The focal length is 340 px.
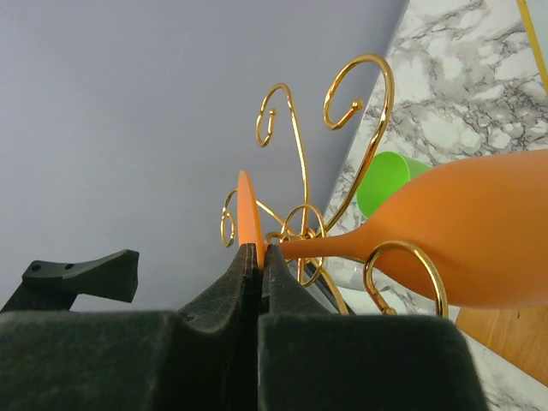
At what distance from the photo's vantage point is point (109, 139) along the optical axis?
566 millimetres

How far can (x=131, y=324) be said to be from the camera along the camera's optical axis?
3.3 cm

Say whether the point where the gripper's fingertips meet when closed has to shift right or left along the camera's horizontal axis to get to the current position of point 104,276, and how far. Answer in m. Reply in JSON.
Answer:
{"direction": "left", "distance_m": 0.151}

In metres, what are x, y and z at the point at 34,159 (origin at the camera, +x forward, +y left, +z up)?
(0.537, 0.392, 0.078)

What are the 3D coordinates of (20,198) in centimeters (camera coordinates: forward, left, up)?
(55.0, 42.6, 1.6)

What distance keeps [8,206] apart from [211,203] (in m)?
0.341

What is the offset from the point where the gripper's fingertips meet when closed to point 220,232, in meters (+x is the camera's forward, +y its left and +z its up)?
(0.569, 0.114, -0.033)

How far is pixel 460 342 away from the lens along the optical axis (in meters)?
0.032

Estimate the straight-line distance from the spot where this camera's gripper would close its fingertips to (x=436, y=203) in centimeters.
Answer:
8.2

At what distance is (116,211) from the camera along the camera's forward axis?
61.7 centimetres

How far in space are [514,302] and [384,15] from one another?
679 mm

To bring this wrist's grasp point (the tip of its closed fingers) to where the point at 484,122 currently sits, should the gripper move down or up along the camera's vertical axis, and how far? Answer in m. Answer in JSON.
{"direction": "up", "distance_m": 0.138}

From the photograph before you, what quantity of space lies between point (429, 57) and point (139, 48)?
47.7 centimetres

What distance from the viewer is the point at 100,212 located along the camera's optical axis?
607mm

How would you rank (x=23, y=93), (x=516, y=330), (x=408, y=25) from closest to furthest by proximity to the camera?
1. (x=516, y=330)
2. (x=23, y=93)
3. (x=408, y=25)

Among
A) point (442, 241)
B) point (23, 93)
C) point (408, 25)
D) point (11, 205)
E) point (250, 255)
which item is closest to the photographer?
point (250, 255)

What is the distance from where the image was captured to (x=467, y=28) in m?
0.501

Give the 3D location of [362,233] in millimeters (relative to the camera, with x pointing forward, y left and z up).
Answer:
(171, -44, -13)

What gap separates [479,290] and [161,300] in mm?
692

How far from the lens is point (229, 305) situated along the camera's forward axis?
0.260 feet

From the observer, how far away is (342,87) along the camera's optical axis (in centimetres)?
69.0

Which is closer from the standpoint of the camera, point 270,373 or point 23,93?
point 270,373

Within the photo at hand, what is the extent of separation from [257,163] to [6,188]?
16.95 inches

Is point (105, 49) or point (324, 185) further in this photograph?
point (324, 185)

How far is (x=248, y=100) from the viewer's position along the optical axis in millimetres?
632

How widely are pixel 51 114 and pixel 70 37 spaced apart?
0.394 ft

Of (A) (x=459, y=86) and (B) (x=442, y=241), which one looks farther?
(A) (x=459, y=86)
